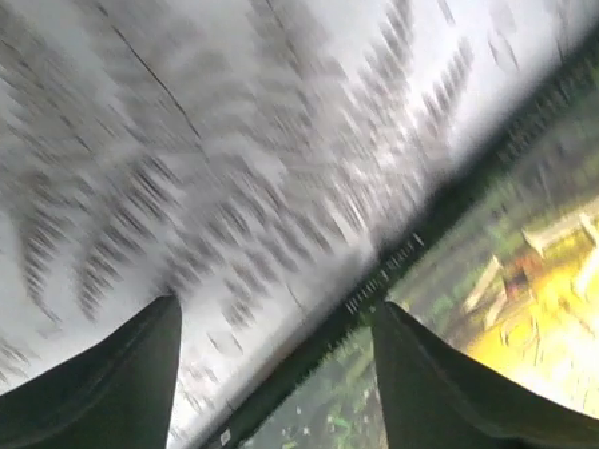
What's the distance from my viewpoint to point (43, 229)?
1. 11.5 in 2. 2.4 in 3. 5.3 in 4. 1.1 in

3.

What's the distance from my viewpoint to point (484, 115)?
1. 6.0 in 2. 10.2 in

1.

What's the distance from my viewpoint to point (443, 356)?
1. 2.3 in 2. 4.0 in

2.

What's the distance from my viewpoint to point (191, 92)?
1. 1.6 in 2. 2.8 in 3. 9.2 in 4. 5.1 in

4.

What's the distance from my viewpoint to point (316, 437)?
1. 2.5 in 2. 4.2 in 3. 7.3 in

3.

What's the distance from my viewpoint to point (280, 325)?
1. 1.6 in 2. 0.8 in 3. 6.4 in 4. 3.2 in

3.

